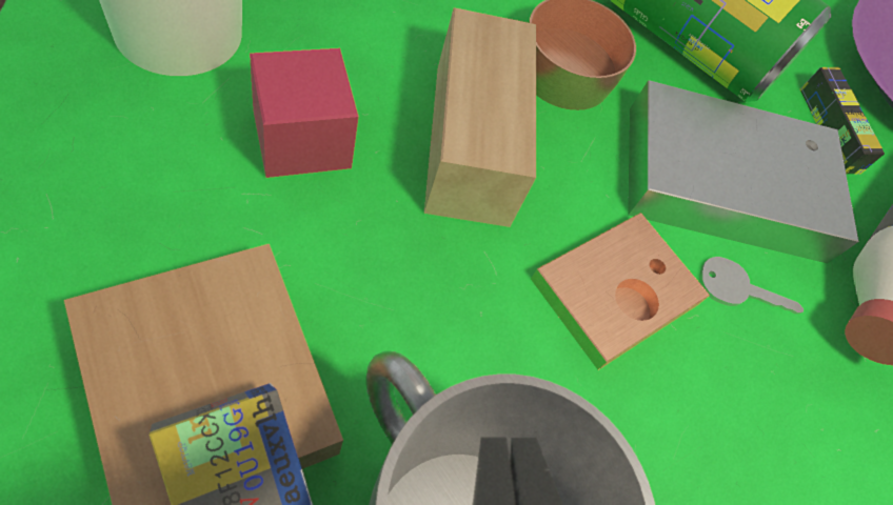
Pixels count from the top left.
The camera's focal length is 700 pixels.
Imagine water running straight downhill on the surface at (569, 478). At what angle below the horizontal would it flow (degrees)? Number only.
87
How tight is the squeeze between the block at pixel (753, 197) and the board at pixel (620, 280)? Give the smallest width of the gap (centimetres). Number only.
0.5
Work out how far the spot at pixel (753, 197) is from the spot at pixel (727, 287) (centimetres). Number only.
4.9
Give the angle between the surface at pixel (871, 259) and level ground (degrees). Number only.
84
